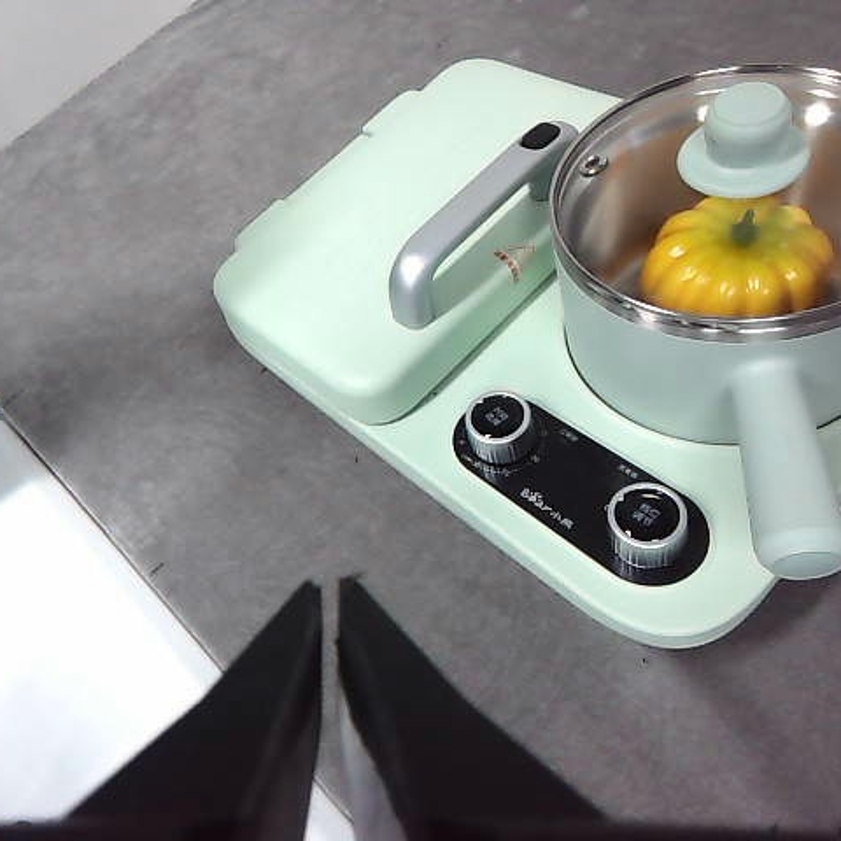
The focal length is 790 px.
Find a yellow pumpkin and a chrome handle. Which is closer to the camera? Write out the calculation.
Yellow pumpkin: pixel (734, 258), depth ≈ 36.2 cm
Chrome handle: pixel (531, 158), depth ≈ 41.6 cm
Depths: 36.2 < 41.6
Answer: yellow pumpkin
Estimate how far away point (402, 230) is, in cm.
46.6
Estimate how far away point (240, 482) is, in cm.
51.4
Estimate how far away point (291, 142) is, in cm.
70.0
